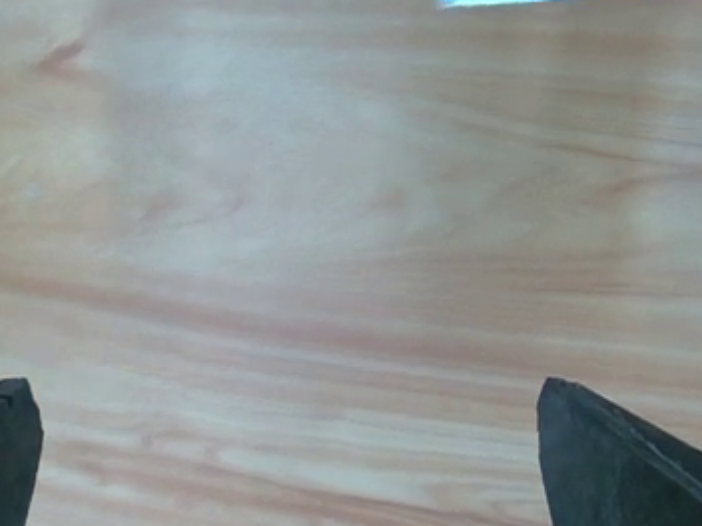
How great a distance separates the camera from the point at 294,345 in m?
0.272

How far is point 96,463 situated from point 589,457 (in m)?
0.223

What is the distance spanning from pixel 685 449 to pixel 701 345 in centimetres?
14.8

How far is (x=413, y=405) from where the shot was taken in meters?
0.270

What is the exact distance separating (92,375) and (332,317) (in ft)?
0.296

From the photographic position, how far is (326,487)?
0.285 meters

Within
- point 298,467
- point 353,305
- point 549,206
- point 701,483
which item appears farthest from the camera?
point 298,467

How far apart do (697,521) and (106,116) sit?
0.218m

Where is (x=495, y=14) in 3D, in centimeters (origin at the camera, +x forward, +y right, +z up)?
(23.2, 3.8, 6.5)

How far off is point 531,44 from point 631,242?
61mm

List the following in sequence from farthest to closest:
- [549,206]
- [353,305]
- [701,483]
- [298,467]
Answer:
[298,467] > [353,305] > [549,206] > [701,483]

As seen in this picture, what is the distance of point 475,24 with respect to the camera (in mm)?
234

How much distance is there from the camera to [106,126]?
26.4cm

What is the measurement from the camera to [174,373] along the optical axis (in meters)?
0.284

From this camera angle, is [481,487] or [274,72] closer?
[274,72]

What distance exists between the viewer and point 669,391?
252 millimetres

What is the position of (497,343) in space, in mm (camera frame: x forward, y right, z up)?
(259, 43, -24)

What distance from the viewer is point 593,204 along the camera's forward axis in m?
0.241

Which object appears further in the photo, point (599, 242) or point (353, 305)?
point (353, 305)

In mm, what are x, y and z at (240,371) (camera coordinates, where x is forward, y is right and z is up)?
(279, -37, -36)

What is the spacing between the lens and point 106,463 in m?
0.301

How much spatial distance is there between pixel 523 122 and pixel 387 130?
0.037 meters

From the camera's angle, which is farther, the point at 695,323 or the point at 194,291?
the point at 194,291
